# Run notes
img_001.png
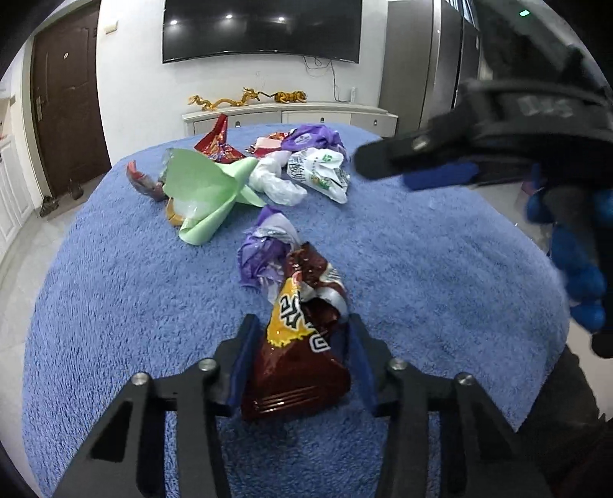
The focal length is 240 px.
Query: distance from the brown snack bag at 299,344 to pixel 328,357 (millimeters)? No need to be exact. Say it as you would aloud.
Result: fourteen millimetres
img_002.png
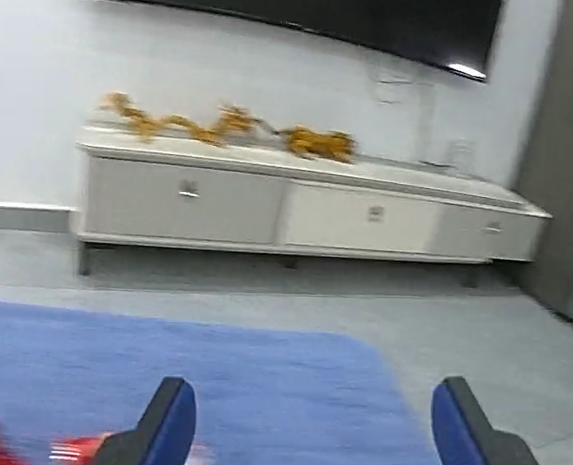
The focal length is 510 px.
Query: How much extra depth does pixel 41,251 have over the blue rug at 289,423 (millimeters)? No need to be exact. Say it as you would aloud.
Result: one thousand one hundred six millimetres
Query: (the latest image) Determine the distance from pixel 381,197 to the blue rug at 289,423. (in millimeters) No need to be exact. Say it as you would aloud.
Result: one thousand three hundred twenty-eight millimetres
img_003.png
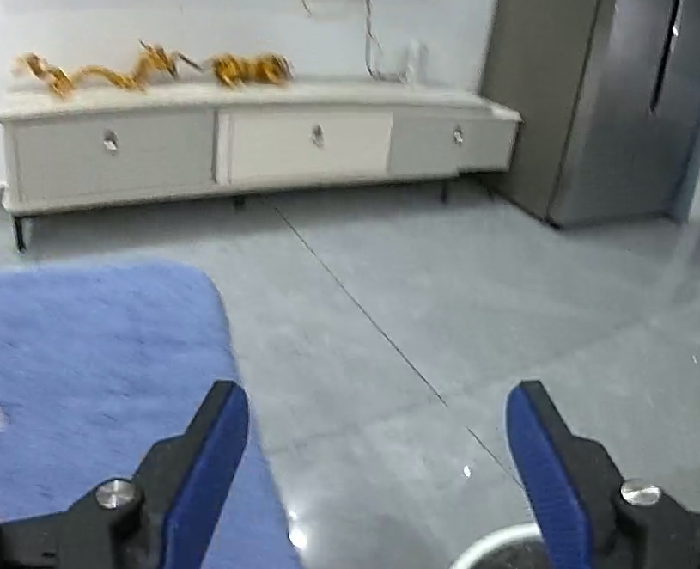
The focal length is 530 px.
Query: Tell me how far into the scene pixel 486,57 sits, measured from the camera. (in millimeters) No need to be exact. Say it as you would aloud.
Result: two thousand nineteen millimetres
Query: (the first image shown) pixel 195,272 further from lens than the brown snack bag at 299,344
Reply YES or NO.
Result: YES
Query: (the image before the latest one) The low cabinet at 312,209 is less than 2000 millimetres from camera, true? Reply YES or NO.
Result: YES
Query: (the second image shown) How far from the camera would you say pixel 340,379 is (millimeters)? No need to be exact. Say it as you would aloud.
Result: four hundred seventy-nine millimetres
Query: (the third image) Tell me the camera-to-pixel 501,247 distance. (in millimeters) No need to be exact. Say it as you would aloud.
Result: one thousand seven hundred twenty-four millimetres
